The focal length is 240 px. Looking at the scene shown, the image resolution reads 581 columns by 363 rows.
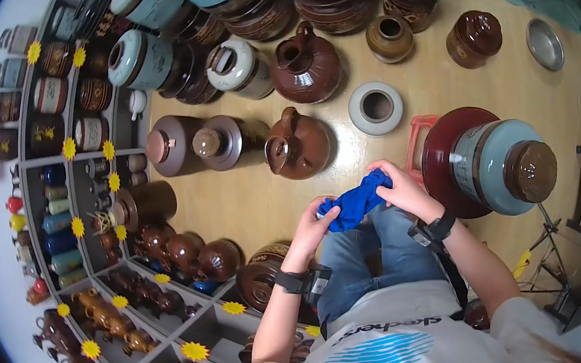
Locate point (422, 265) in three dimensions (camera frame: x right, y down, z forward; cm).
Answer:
(28.5, 19.0, 44.0)

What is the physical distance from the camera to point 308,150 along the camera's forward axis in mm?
994

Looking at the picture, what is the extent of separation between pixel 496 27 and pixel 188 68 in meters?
1.46

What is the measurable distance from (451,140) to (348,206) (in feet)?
1.47

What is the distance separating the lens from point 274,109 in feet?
4.19

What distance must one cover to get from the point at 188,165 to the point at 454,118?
1.15 meters

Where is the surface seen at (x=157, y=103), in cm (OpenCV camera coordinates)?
(-107.5, -60.2, 159.3)

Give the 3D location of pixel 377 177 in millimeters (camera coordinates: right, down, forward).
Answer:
(162, -8, 420)

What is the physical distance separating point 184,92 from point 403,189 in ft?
3.84

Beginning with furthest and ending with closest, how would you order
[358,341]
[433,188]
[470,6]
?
[470,6], [433,188], [358,341]

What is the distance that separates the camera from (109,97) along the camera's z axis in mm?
1227

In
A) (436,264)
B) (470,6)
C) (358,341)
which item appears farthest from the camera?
(470,6)

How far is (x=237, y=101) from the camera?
1326 mm

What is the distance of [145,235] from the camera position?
1.62 meters

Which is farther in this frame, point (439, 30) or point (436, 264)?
point (439, 30)

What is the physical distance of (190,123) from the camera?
1106 millimetres

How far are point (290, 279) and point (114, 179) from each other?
1664 millimetres

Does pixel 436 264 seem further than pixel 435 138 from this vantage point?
No

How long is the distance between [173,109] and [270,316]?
174.1cm

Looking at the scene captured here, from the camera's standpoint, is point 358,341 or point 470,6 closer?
point 358,341

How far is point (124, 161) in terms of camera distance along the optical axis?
1508 millimetres

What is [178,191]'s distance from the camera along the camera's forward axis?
1594mm

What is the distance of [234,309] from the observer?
1.13 meters
